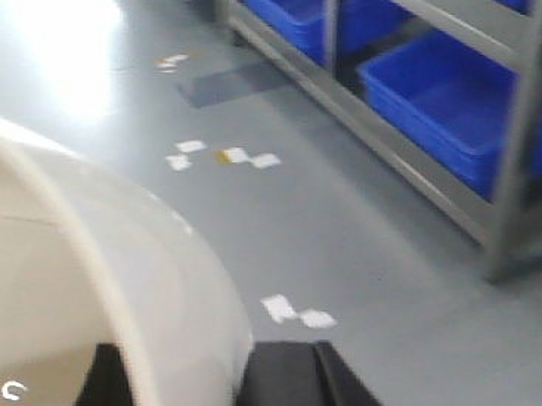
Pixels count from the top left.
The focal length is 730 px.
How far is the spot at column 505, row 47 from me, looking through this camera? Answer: about 1.27 m
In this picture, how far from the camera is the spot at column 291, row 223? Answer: about 1.67 m
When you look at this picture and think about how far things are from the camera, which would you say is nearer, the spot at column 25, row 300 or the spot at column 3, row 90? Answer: the spot at column 25, row 300
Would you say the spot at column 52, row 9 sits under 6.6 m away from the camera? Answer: yes
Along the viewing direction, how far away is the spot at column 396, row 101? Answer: about 1.58 m
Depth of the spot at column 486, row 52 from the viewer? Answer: about 1.31 m
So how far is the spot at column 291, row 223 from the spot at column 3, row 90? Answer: about 1.10 m
